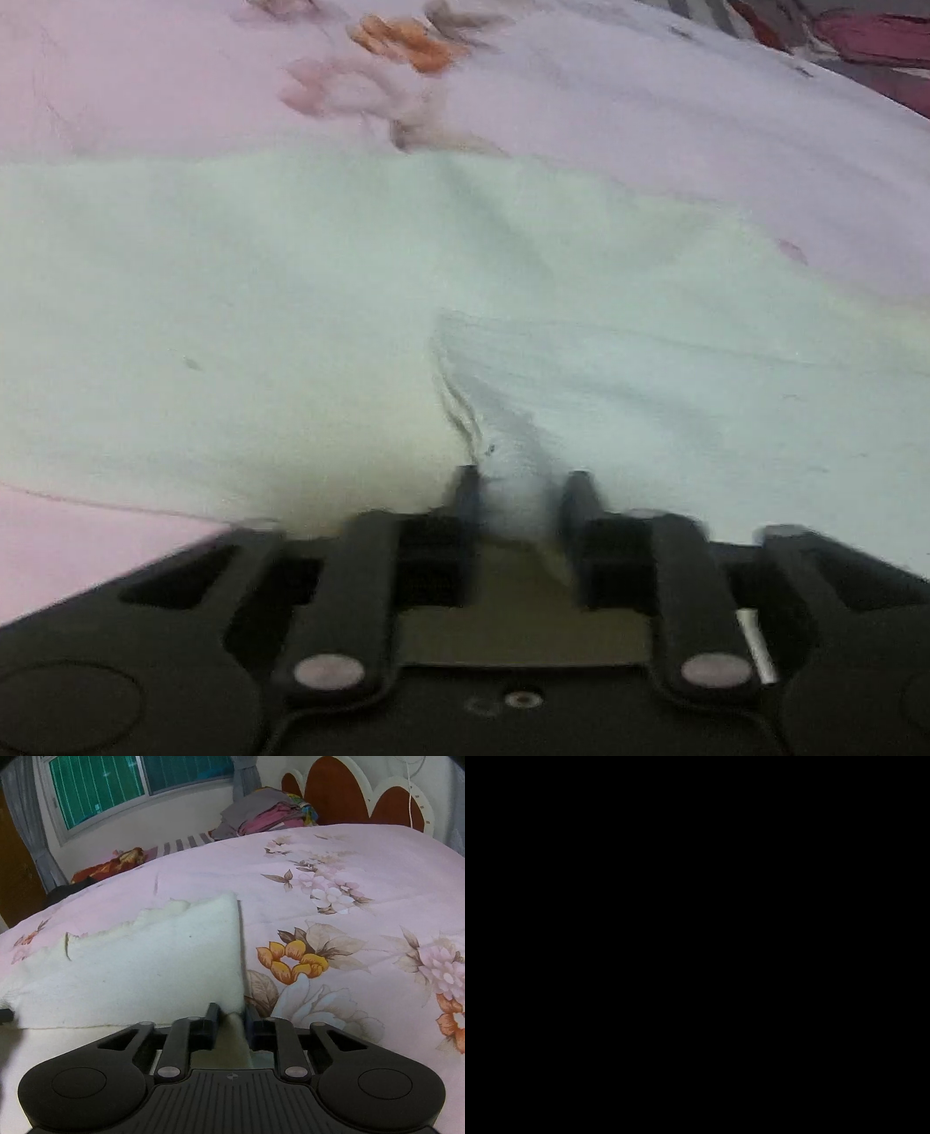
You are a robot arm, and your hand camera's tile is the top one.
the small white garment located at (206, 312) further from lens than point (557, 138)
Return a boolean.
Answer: false
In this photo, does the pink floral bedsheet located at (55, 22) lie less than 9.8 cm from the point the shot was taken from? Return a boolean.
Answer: false
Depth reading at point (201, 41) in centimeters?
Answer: 24.3 cm
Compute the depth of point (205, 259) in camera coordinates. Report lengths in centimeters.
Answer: 18.8 cm
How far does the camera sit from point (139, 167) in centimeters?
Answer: 20.3 cm
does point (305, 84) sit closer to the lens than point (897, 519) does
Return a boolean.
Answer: false
